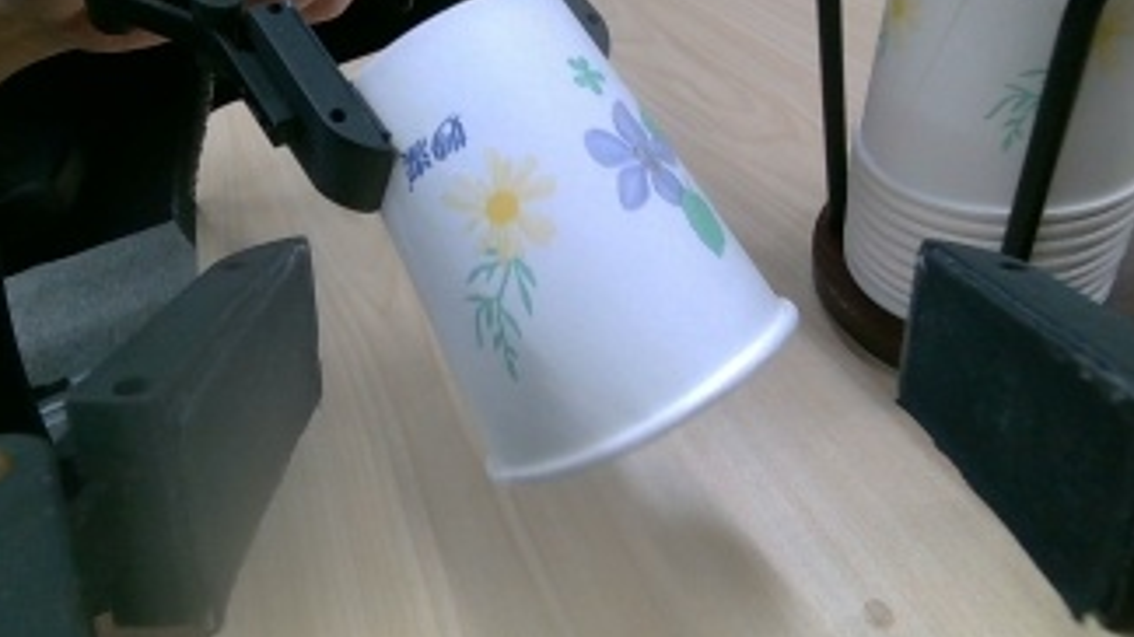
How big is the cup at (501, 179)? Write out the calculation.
Actual size ≈ 8.2 cm
Edge pixels: (407, 37), (667, 427)
Size in the image = √((667 − 407)² + (427 − 37)²) = 469 px
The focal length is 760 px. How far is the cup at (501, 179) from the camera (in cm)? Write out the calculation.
Depth = focal length × actual size / size in the image = 760 × 8.2 / 469 = 13.3 cm
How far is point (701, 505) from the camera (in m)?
0.198
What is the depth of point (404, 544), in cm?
20.6
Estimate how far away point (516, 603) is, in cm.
18.8
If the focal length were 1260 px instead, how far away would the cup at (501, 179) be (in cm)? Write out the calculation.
Depth = focal length × actual size / size in the image = 1260 × 8.2 / 469 = 22.0 cm
